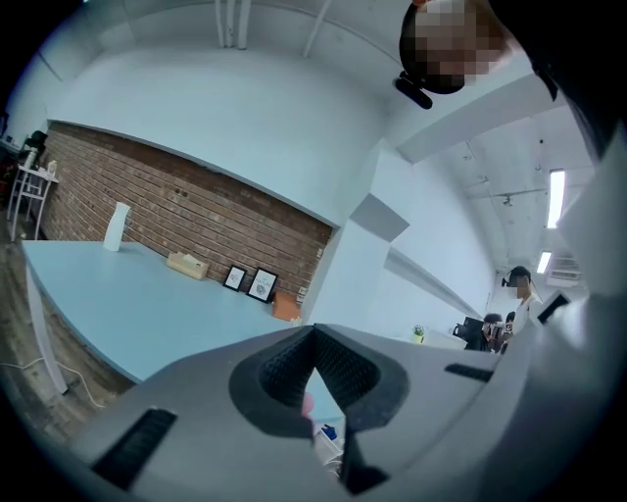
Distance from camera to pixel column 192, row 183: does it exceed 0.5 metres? Yes.
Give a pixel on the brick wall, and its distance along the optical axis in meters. column 195, row 216, 0.826 metres
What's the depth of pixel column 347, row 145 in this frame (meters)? 1.017 metres.
